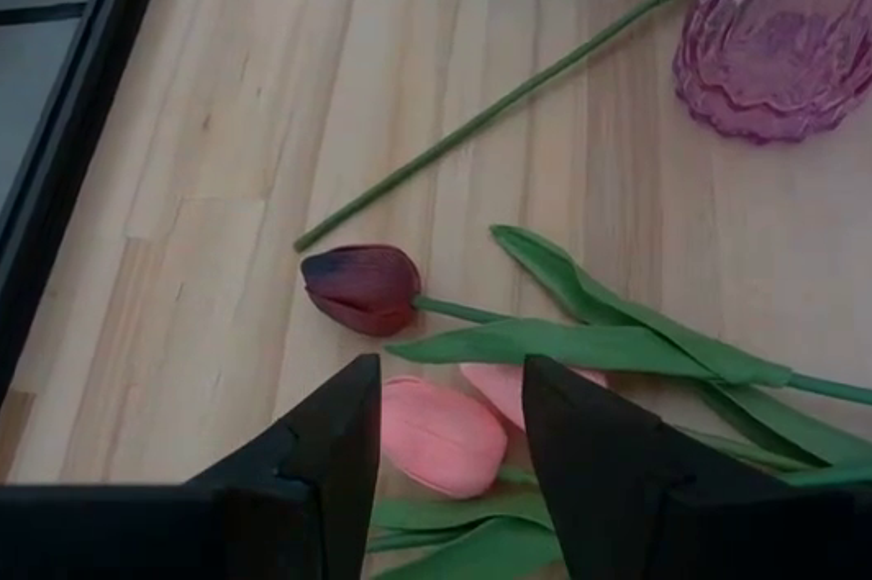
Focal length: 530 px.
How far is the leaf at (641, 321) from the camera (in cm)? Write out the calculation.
True size ≈ 9.5 cm
Edges: (502, 247), (756, 383)
Size in the image = sqrt((756 - 502)^2 + (383 - 247)^2) = 288 px
Depth = focal length * true size / size in the image = 530 * 9.5 / 288 = 17.5 cm
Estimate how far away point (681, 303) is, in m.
0.186
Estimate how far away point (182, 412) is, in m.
0.216
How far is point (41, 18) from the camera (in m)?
1.748
